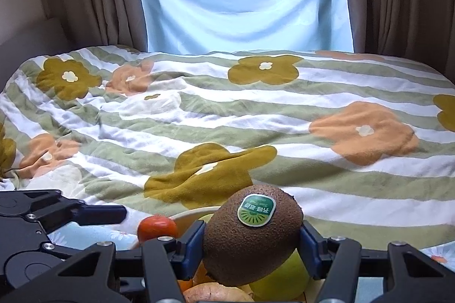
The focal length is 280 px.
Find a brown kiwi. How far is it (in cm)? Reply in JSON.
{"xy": [252, 233], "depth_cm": 11.9}
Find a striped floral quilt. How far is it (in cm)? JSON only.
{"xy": [284, 125], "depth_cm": 73.2}
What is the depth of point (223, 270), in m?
0.120
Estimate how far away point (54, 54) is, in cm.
118.5
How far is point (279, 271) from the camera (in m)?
0.200
